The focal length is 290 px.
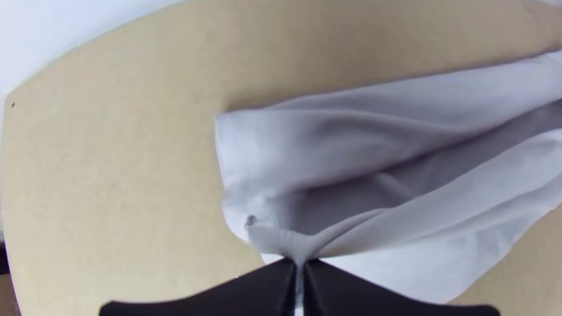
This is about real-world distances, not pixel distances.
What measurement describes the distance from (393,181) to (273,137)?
4.04 inches

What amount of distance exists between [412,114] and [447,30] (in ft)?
0.577

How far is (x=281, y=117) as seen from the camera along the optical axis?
8.69 inches

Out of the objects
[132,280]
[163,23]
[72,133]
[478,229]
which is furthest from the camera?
[163,23]

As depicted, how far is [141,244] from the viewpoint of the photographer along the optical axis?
0.720 feet

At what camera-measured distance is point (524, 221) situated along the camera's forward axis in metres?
0.208

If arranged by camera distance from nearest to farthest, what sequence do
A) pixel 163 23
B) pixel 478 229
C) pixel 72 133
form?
pixel 478 229
pixel 72 133
pixel 163 23

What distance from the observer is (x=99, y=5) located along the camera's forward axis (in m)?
0.246

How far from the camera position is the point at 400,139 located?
0.227 m

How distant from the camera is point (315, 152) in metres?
0.218

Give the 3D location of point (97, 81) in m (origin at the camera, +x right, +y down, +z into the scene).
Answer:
(-0.199, -0.087, 0.259)

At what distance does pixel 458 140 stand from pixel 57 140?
0.412m

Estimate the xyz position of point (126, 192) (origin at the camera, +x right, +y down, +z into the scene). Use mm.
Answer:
(-139, 28, 230)

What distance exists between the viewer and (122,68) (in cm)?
26.4

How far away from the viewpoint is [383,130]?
0.738 feet

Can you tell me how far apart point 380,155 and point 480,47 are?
0.254 m

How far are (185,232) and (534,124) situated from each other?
1.369 ft

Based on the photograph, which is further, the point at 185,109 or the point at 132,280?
the point at 185,109

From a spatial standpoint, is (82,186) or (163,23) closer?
(82,186)

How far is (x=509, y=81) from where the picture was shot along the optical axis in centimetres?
25.8

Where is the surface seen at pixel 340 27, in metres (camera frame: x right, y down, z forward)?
(0.062, -0.144, 0.287)

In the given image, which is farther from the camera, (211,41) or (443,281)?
(211,41)
